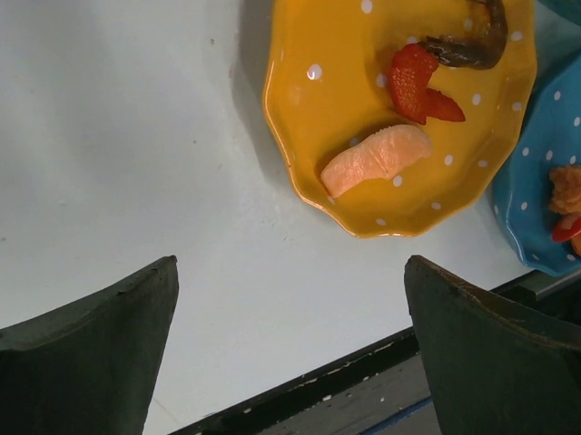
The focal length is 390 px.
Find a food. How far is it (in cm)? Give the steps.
Location: (397, 145)
Opposite edges: (327, 188), (423, 131)
Apparent span = √((423 - 327)² + (188 - 131)²) = 112 px
Real span ≈ 7.3 cm
Depth = focal length × real span / apparent span = 390 × 7.3 / 112 = 25.4 cm
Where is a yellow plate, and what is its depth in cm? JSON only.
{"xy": [338, 36], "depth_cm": 22.0}
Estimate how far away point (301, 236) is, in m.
0.261
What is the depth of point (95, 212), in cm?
20.6
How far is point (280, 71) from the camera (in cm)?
20.5
